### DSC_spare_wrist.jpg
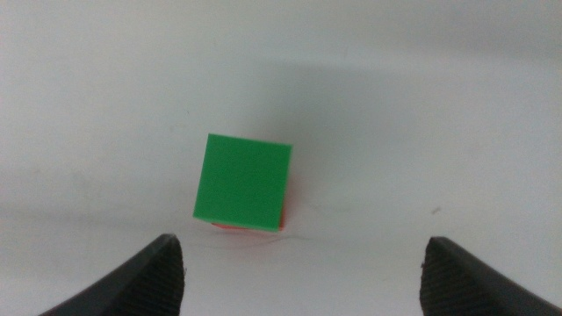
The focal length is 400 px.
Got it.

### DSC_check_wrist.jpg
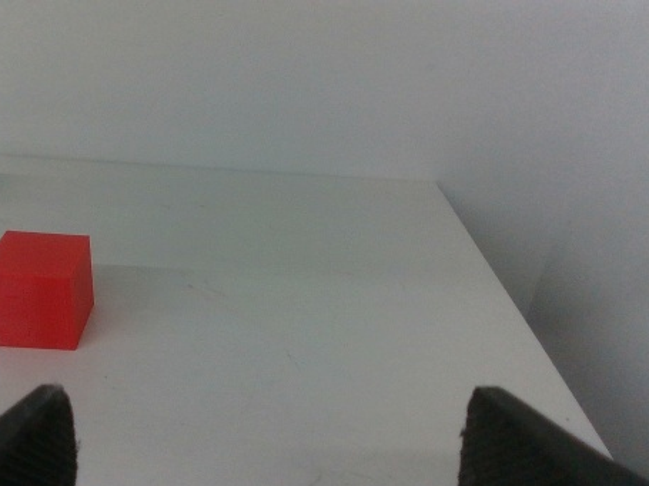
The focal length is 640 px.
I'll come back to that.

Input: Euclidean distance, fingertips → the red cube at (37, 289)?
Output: 26.8 centimeters
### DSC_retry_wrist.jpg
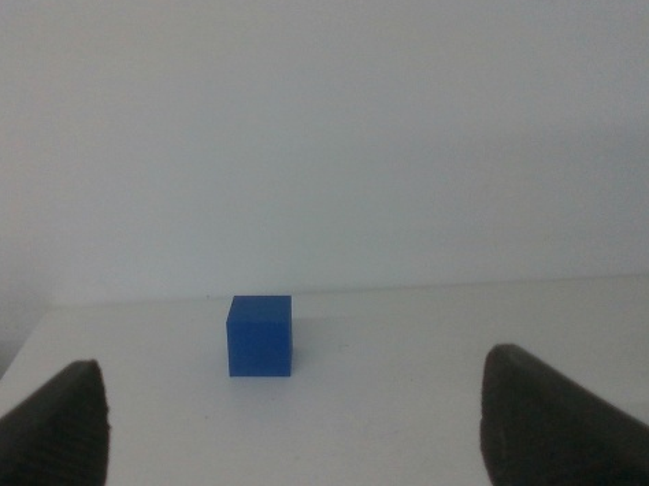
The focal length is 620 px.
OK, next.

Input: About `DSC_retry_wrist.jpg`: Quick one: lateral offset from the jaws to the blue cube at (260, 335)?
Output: left by 1.8 centimeters
